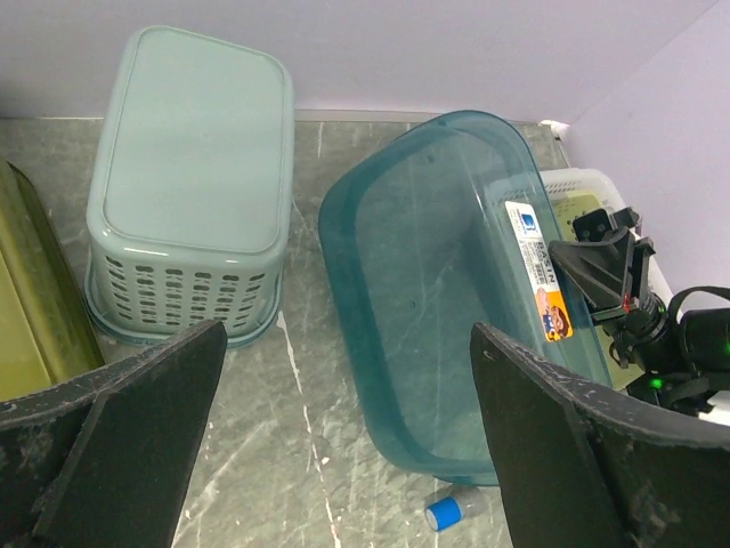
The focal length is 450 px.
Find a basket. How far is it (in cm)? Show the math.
Location: (188, 208)
Opposite edges: (93, 180), (289, 197)
Apparent span = sqrt((289 - 93)^2 + (197 - 180)^2) = 197 px
Physical span: about 15.1 cm
Depth = focal length * physical span / apparent span = 450 * 15.1 / 197 = 34.5 cm
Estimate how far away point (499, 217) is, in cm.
37.8
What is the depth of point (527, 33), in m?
0.62
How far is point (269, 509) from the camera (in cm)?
45.4
